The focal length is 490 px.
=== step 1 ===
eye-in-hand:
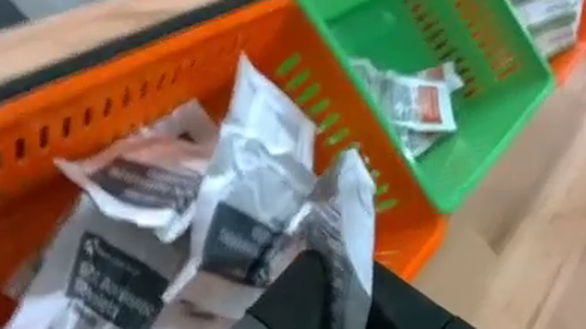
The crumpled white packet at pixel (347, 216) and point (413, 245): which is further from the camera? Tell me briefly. Point (413, 245), by depth.
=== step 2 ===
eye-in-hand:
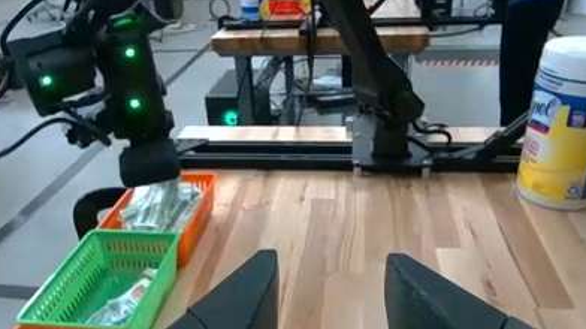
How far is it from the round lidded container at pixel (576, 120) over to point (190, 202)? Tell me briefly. They're about 0.494 meters apart.
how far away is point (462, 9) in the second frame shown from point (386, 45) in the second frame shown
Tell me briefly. I'd say 0.510 meters.
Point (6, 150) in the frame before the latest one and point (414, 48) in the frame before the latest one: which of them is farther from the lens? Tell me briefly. The more distant is point (414, 48) in the frame before the latest one.
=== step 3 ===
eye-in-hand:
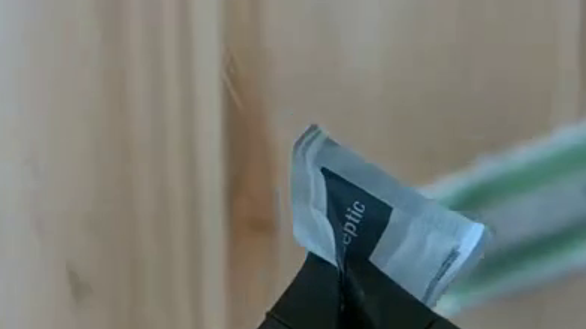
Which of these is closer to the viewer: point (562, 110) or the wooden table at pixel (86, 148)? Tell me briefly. Pretty sure it's point (562, 110).
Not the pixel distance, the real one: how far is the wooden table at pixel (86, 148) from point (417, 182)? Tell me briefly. Estimated: 0.096 meters.
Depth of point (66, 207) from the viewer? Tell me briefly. 0.147 meters.
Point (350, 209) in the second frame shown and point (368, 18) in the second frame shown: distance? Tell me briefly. It comes to 0.260 meters.
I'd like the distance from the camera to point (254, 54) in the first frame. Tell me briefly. 0.192 meters or so.
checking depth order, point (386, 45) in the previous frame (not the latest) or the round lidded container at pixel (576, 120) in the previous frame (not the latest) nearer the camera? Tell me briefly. The round lidded container at pixel (576, 120) in the previous frame (not the latest) is closest.
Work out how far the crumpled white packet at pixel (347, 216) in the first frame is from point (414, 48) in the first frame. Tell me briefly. Approximately 0.239 meters.
